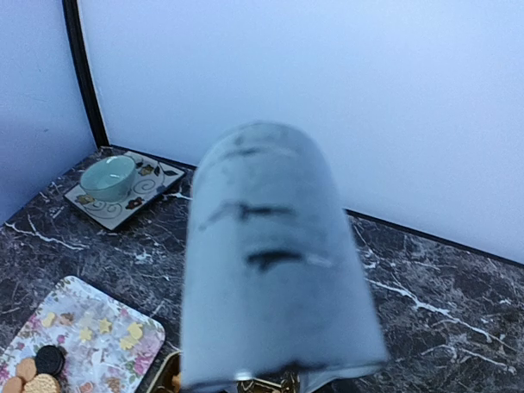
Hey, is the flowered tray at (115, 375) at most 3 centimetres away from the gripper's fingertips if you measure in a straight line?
No.
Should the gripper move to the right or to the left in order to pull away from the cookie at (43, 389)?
right
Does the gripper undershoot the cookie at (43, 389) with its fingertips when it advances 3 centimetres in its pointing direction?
Yes.
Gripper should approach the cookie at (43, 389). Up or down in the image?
down
